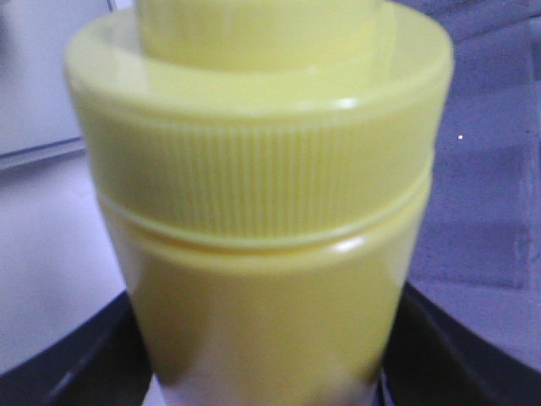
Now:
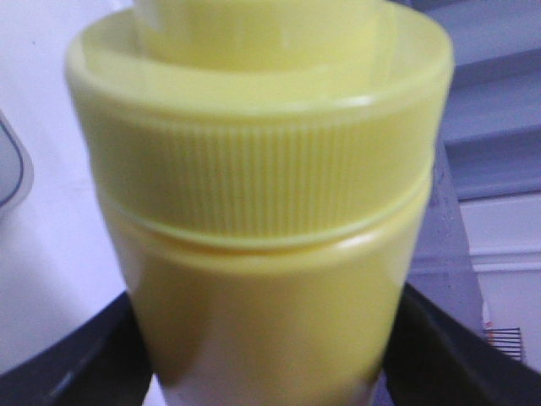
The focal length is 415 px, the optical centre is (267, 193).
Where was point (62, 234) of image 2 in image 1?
hidden
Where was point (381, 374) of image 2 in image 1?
on the gripper
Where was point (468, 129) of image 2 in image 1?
out of view
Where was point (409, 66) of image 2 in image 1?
moved
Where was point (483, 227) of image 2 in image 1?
out of view
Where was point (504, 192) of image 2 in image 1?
out of view
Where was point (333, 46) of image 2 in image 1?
moved
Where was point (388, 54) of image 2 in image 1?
moved
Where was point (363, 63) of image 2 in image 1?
moved
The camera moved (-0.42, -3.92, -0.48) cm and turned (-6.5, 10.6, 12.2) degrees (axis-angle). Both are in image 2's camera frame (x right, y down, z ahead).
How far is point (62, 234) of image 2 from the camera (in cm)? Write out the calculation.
In image 1: hidden, so can't triangulate
Depth by eye ≈ 25.2 cm
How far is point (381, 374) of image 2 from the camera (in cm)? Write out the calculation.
In image 1: it moves with the camera, so can't triangulate
Depth by eye ≈ 6.9 cm
